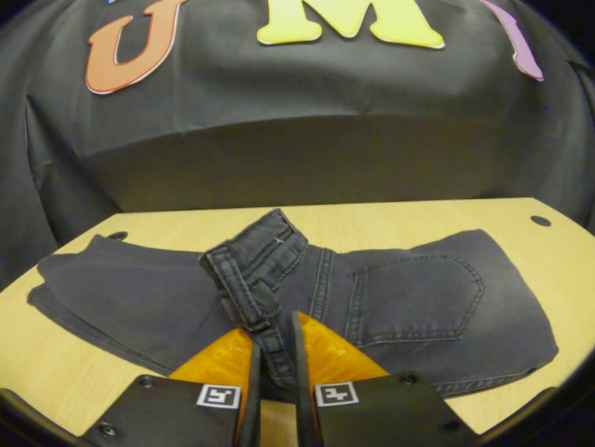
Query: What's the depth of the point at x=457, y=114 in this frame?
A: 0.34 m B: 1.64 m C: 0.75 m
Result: A
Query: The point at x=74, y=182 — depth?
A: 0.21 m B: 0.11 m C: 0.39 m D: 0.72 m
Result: C
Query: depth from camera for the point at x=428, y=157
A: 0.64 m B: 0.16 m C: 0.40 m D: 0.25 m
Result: C
